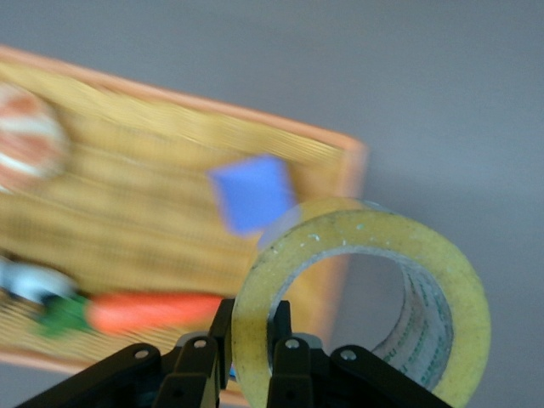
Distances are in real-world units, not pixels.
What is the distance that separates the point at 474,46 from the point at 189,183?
33.5 cm

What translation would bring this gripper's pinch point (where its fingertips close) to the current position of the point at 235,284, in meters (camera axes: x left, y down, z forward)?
(0.033, 0.024, 0.207)

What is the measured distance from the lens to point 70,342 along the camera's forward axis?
334mm

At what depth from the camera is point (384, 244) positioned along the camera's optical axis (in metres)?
0.13

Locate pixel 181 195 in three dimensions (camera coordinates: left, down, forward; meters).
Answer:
(0.101, -0.013, 0.355)

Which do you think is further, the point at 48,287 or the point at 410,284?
the point at 48,287

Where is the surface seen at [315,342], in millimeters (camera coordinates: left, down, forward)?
(-16, 52, 127)

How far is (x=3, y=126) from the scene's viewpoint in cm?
28.8

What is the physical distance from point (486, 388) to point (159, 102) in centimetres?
50.6

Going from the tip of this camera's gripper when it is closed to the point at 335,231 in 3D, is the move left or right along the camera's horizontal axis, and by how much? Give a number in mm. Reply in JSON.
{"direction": "right", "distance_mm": 34}

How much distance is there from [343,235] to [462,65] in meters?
0.32

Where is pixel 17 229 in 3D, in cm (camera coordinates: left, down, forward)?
(27.7, 2.3, 35.2)

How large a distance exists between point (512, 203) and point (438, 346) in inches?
12.32

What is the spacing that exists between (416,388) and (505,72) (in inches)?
15.16

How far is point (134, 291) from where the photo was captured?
367 millimetres

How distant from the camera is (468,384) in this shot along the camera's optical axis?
0.14 meters

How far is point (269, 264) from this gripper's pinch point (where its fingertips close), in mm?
50

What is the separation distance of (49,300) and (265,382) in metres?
0.30

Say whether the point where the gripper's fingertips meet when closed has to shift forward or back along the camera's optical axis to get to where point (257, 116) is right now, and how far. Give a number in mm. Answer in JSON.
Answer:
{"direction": "forward", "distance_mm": 118}

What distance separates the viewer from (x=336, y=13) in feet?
1.09

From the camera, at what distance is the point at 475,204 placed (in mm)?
373

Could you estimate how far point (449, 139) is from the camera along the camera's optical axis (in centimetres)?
36.0

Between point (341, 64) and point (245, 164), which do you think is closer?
point (245, 164)

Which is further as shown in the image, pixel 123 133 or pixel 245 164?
pixel 123 133

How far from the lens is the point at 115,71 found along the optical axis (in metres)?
0.33

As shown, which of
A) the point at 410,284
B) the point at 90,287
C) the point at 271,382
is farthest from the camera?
the point at 90,287

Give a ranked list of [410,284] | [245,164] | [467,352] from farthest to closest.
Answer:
[245,164], [410,284], [467,352]
